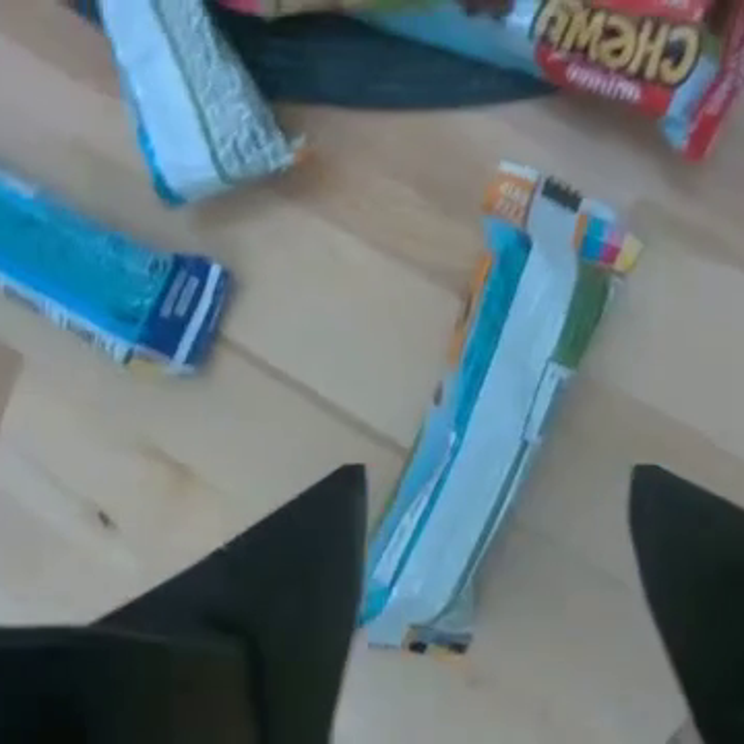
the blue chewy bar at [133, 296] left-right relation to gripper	left
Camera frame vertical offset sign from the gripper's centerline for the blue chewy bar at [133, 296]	up
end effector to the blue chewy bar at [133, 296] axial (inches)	3.3
